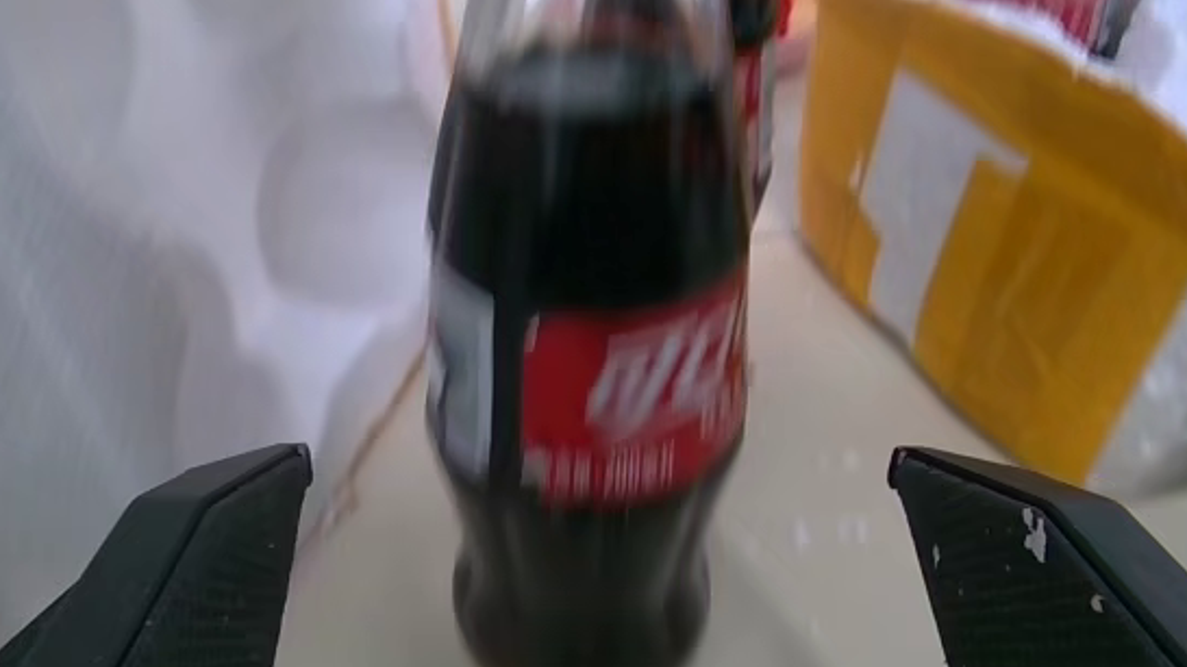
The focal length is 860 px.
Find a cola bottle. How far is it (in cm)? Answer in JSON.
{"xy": [590, 257], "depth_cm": 11.8}
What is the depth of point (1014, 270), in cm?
21.2
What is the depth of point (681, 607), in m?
0.19
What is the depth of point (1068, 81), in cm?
18.4
